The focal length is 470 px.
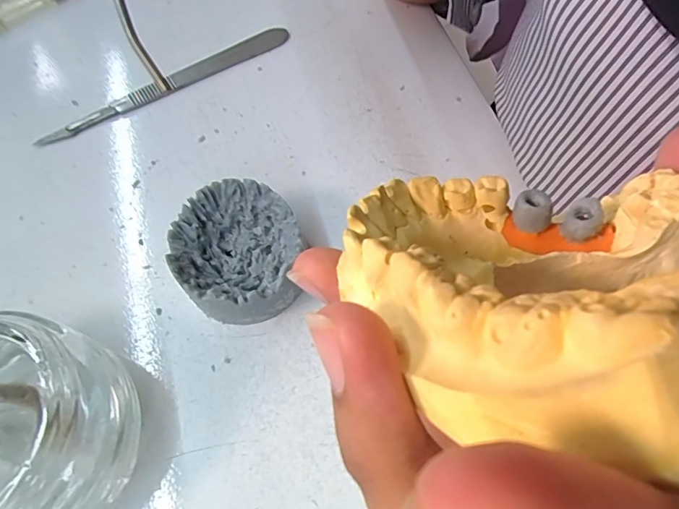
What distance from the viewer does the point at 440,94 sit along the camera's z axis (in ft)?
0.794

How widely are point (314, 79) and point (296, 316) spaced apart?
0.433 ft

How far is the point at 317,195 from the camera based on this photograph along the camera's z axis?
21.6 centimetres

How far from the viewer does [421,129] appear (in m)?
0.232

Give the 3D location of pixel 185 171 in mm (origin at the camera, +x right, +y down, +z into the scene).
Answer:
(-74, -40, 225)

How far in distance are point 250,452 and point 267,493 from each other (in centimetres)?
1.5

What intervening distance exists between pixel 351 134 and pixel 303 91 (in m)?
0.038

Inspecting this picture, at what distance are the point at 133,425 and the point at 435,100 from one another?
7.90 inches

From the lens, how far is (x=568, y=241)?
94 millimetres

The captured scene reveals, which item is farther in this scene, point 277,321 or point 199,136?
point 199,136

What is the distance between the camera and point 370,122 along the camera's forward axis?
9.25 inches

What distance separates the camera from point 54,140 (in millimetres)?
232

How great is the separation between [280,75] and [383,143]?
7.0cm

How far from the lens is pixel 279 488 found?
16.3cm

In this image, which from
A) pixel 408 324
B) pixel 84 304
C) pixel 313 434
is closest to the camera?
pixel 408 324

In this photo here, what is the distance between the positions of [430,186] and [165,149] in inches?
6.82

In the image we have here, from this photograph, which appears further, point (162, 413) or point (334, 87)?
point (334, 87)

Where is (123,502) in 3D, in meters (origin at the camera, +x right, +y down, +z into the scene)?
(-0.074, 0.085, 0.162)

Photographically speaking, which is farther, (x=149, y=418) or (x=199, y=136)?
(x=199, y=136)

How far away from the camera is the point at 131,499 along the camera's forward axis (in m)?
0.162

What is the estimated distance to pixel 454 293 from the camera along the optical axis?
6.4cm

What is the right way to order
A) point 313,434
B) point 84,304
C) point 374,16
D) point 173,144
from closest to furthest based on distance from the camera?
point 313,434 < point 84,304 < point 173,144 < point 374,16

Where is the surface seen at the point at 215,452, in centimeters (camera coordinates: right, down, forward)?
(-4.5, 7.1, 16.9)
